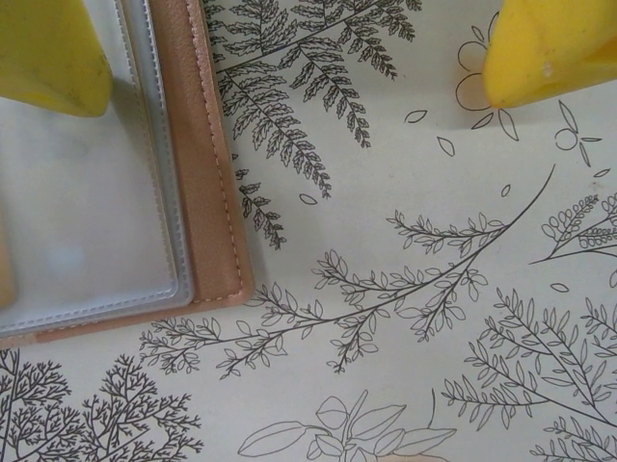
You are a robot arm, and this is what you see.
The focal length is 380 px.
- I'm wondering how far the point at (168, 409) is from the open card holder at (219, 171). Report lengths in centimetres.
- 6.9 cm
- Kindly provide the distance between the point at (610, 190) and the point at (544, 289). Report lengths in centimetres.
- 3.6 cm
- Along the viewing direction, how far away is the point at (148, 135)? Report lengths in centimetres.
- 10.3 cm
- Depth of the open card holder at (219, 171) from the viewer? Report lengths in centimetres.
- 10.3 cm
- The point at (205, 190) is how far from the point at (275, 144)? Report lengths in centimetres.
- 2.3 cm
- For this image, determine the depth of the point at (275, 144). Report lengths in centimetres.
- 10.5 cm
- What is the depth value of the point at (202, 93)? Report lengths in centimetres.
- 10.2 cm
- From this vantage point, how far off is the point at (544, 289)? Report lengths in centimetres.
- 11.2 cm
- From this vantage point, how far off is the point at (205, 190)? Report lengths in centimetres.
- 10.3 cm
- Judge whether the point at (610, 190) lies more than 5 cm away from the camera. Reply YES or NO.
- YES
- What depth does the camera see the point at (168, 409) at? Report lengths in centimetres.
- 10.7 cm
